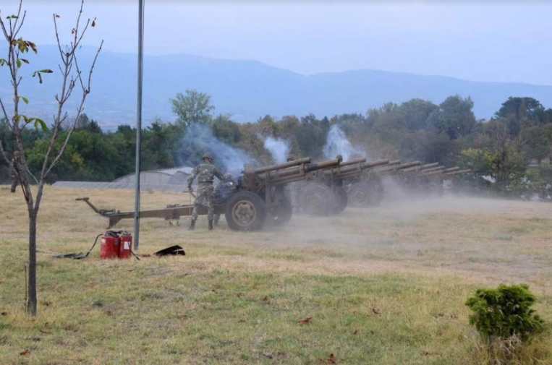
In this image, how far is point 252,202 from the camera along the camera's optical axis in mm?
16562

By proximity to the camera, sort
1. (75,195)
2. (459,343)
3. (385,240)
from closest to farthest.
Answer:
(459,343) < (385,240) < (75,195)

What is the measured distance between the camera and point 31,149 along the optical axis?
44.6 meters

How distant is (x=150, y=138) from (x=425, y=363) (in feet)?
144

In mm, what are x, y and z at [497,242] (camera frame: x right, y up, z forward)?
(4664, -1265, 15219)

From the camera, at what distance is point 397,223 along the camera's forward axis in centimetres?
1898

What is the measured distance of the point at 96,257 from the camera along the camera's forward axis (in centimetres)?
1020

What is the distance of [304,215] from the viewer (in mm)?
20797

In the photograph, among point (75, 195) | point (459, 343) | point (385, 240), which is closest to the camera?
point (459, 343)

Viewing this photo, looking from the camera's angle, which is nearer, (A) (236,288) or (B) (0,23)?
(B) (0,23)

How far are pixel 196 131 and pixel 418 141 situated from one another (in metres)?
14.8

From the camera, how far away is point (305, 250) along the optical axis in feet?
43.0

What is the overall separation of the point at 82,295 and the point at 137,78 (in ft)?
14.6

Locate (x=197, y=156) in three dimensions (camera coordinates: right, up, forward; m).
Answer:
(-4.78, 1.58, 43.78)

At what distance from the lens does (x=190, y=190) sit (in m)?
16.3

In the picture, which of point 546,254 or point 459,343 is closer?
point 459,343

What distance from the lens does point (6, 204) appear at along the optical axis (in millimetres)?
20641

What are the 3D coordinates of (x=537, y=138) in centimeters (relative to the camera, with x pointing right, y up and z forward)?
(1692, 286, 4678)

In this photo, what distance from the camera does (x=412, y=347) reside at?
234 inches

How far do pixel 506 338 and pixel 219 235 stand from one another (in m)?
10.6

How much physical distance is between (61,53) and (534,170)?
34.0m

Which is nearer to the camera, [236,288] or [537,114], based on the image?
[236,288]

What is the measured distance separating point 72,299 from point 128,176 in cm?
3466
